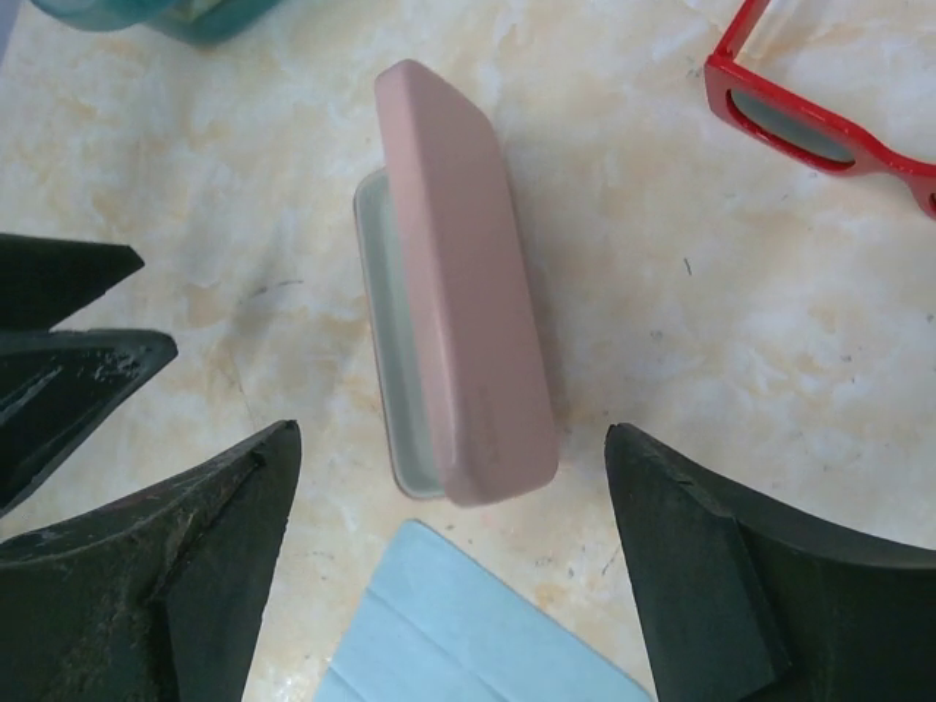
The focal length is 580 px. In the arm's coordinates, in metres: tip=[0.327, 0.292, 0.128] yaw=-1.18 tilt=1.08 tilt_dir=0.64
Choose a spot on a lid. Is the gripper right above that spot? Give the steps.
Lid: at (486, 416)
Spot straight below the gripper: (525, 436)
Gap right in the picture ≈ -0.007 m
Gap up in the picture ≈ 0.007 m
Picture right, in the arm's axes = (cos(yaw), sin(yaw)) = (cos(-1.18), sin(-1.18)) = (0.381, -0.925)
Picture up, in the arm's axes = (-sin(yaw), cos(yaw)) = (0.925, 0.381)
Move = gap right · picture right + gap up · picture up = -0.007 · (0.381, -0.925) + 0.007 · (0.925, 0.381) = (0.004, 0.009) m
New position = tip + move = (0.327, 0.292) + (0.004, 0.009) = (0.331, 0.301) m
Length of the move = √(0.004² + 0.009²) = 0.010 m
Lined up (within 0.02 m)? 0.010 < 0.02, so yes
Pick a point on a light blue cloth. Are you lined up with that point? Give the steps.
Light blue cloth: at (440, 632)
Spot straight below the gripper: (525, 436)
Gap right in the picture ≈ -0.060 m
Gap up in the picture ≈ -0.090 m
Picture right, in the arm's axes = (cos(yaw), sin(yaw)) = (cos(-1.18), sin(-1.18)) = (0.381, -0.925)
Picture up, in the arm's axes = (-sin(yaw), cos(yaw)) = (0.925, 0.381)
Move = gap right · picture right + gap up · picture up = -0.060 · (0.381, -0.925) + (-0.090) · (0.925, 0.381) = (-0.106, 0.021) m
New position = tip + move = (0.327, 0.292) + (-0.106, 0.021) = (0.221, 0.313) m
Length of the move = √((-0.106)² + 0.021²) = 0.108 m
Lined up (within 0.02 m)? 0.108 ≥ 0.02, so no
